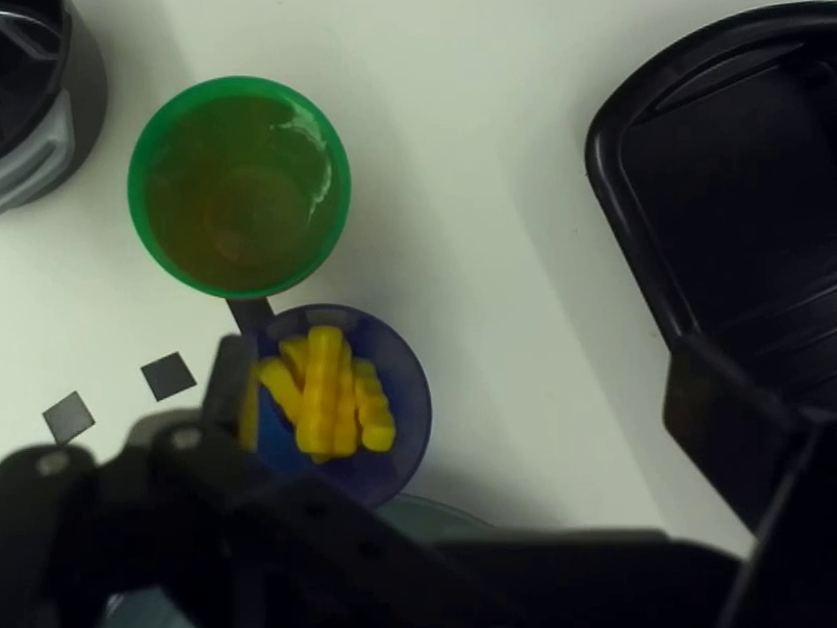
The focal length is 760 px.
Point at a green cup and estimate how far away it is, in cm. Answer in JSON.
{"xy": [239, 164], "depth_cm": 34.1}
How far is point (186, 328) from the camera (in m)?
0.356
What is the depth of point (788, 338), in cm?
34.3
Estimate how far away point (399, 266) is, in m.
0.353
